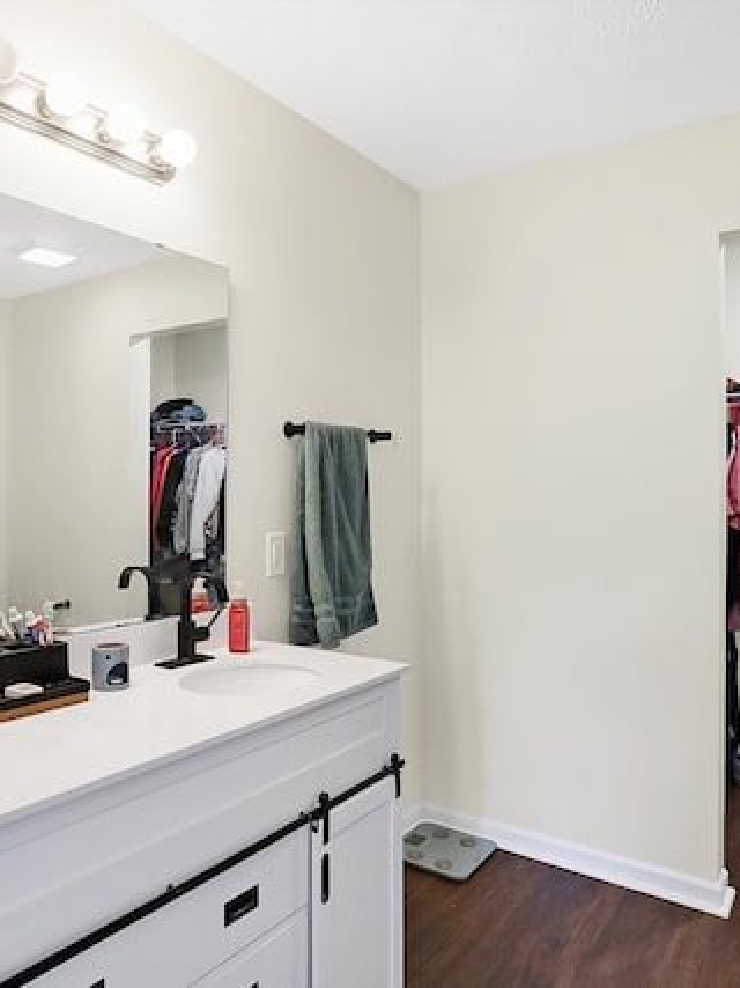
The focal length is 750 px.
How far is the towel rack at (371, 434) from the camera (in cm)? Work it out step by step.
Edge pixels: (281, 429), (393, 436)
Actual size ≈ 33.3 cm
Apparent size = √((393 − 281)² + (436 − 429)²) = 112 px
Distance = focal length × actual size ÷ apparent size = 750 × 33.3 ÷ 112 = 223.0 cm
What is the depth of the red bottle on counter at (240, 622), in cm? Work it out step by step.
Edge pixels: (239, 583), (239, 654)
Actual size ≈ 18.4 cm
Apparent size = 654 − 583 = 71 px
Distance = focal length × actual size ÷ apparent size = 750 × 18.4 ÷ 71 = 194.4 cm
